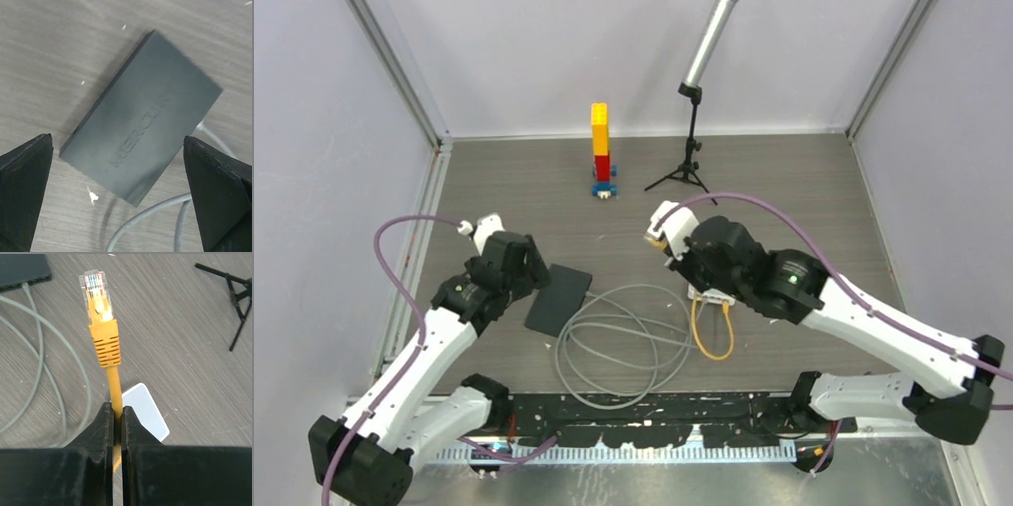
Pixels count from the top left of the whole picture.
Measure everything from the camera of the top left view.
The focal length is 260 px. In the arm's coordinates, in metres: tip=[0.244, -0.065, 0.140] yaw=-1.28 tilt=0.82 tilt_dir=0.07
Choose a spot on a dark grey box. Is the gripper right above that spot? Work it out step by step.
Dark grey box: pixel (145, 119)
Spot straight below the gripper: (94, 122)
Gap right in the image ≈ 0.052 m
Gap up in the image ≈ 0.001 m
Image right, in the arm's axes = (cos(yaw), sin(yaw)) = (cos(-1.28), sin(-1.28)) = (0.287, -0.958)
Image up, in the arm's axes = (-sin(yaw), cos(yaw)) = (0.958, 0.287)
Move = gap right × image right + gap up × image up = 0.052 × (0.287, -0.958) + 0.001 × (0.958, 0.287) = (0.016, -0.050) m
Target = tip + move = (0.244, -0.065) + (0.016, -0.050) = (0.260, -0.115) m
Length of the move = √(0.016² + (-0.050)²) = 0.052 m
Lined up (within 0.02 m)? 0.052 ≥ 0.02, so no
